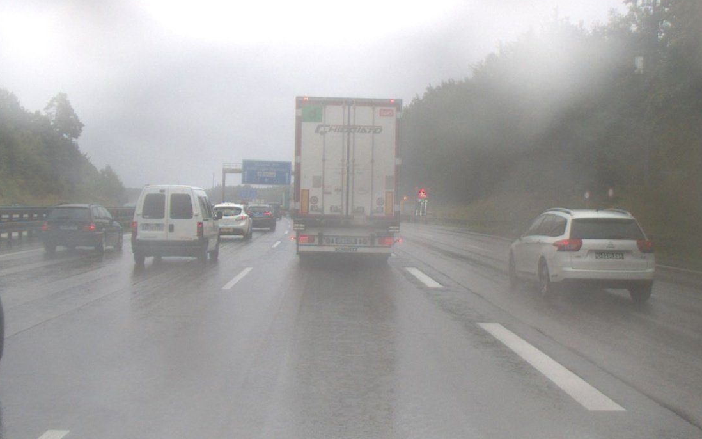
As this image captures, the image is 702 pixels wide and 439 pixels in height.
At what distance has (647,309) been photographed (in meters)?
15.7

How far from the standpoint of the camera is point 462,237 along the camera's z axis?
81.8 ft

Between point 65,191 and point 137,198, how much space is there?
5.66 meters

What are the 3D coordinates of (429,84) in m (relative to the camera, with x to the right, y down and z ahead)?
(1.88, -3.10, 24.76)

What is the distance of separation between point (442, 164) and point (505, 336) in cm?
1286

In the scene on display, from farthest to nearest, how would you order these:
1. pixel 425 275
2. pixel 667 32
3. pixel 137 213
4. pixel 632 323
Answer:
pixel 667 32
pixel 137 213
pixel 425 275
pixel 632 323

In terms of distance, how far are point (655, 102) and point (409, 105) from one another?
26.0 metres

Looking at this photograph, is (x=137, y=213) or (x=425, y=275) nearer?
(x=425, y=275)

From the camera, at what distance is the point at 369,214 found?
979 inches

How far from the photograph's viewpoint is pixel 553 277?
16.5 meters

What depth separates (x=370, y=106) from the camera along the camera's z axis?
2489cm

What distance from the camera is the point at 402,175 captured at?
81.7 ft

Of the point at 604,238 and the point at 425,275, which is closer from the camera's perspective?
the point at 604,238

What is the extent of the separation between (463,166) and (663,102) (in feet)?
82.4

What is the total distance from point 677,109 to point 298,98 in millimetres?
27363

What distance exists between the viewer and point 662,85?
164 feet

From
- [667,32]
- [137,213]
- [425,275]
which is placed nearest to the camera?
[425,275]

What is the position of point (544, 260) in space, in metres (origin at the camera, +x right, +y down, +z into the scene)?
(3.30, 0.66, 17.60)

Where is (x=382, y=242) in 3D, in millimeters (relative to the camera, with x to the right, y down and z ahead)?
(758, 536, 25096)

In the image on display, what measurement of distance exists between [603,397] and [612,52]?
47693 mm

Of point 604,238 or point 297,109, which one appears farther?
point 297,109

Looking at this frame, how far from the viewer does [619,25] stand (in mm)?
53856

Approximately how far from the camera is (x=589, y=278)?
15.8m
